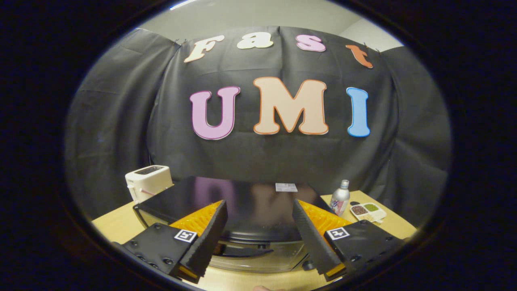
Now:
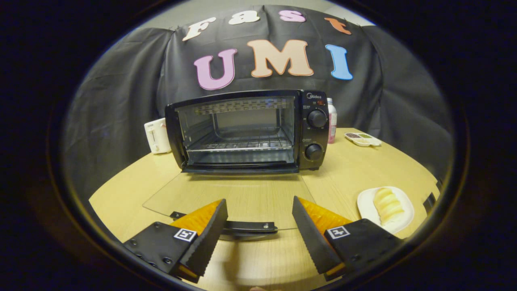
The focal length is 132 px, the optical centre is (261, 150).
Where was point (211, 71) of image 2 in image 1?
[207, 114]
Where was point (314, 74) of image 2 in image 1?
[328, 132]
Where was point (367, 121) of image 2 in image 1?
[374, 179]
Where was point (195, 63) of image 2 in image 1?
[191, 98]
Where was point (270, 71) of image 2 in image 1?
[276, 126]
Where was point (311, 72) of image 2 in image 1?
[325, 130]
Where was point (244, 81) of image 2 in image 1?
[244, 136]
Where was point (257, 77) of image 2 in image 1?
[260, 134]
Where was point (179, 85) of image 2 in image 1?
[172, 121]
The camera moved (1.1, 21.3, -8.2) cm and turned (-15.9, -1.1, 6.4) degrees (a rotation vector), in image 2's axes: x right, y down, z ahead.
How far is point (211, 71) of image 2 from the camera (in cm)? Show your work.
Match in image 1: (207, 114)
Lens distortion: too large to triangulate
Depth ≈ 62.2 cm
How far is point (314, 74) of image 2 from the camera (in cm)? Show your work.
Match in image 1: (328, 132)
Lens distortion: too large to triangulate
Depth ≈ 60.0 cm
